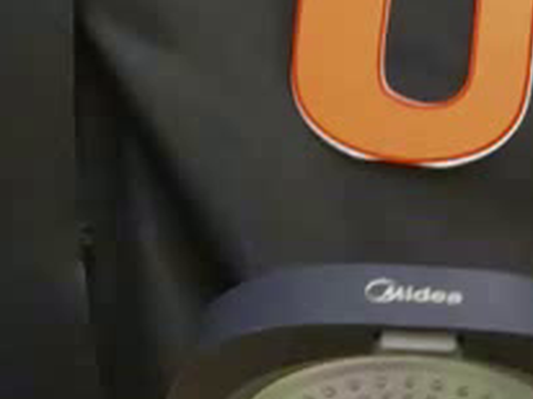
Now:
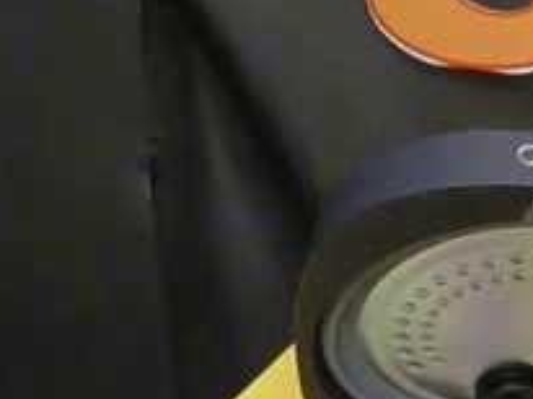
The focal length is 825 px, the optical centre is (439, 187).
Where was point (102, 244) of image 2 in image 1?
[39, 327]
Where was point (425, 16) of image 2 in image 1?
[351, 109]
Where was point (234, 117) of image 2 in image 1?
[166, 203]
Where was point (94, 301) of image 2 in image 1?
[32, 382]
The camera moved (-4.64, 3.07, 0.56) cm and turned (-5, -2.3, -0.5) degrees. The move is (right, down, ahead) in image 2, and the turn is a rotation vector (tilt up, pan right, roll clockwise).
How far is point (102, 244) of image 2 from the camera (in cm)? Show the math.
Same point in image 1: (39, 327)
Lens distortion: too large to triangulate
Depth by eye ~ 95.1 cm
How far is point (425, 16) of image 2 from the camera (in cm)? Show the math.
Same point in image 1: (351, 109)
Lens distortion: too large to triangulate
Depth by eye ~ 90.0 cm
